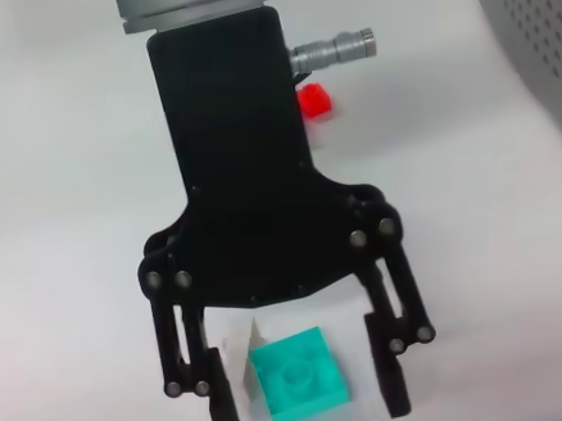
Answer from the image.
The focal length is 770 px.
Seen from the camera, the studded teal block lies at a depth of 0.31 m.
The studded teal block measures 0.03 m across.
